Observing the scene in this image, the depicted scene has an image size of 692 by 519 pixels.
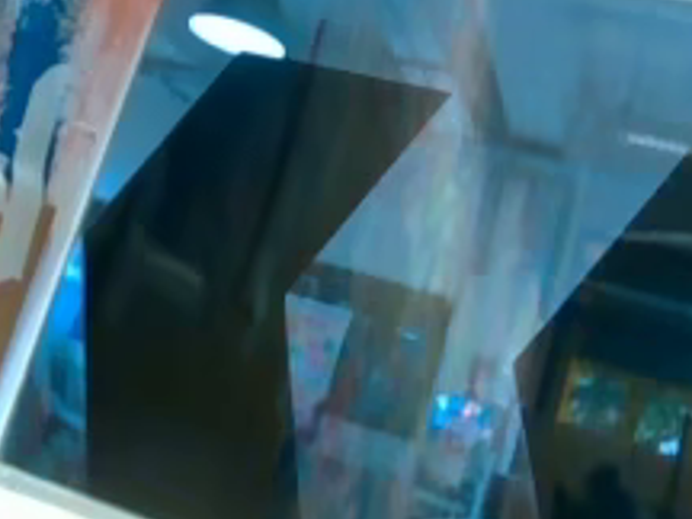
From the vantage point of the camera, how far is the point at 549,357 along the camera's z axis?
850 millimetres

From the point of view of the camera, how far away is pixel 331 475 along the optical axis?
876mm

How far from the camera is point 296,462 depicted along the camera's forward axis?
885mm

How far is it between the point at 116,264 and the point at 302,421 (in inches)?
8.87

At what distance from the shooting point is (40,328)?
936 millimetres

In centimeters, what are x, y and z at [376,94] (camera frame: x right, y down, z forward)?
(2.6, -14.8, 92.1)

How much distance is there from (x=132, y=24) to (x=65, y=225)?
7.77 inches

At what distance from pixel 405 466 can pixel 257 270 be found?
0.21 m

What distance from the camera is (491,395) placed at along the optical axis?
2.807 ft

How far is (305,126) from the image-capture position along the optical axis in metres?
0.93

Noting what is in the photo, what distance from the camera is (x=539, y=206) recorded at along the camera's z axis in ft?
2.86

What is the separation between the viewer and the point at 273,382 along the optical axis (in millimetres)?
901

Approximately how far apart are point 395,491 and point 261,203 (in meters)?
0.27

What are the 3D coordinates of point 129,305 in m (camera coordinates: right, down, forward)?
(-0.196, 0.040, 0.944)

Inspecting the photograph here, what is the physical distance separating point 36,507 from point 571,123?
0.56 m

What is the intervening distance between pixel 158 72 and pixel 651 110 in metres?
0.45

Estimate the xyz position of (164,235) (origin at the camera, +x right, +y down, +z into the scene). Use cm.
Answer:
(-16.6, -2.4, 94.7)

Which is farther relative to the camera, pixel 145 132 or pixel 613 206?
pixel 145 132

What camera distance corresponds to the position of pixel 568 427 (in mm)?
838
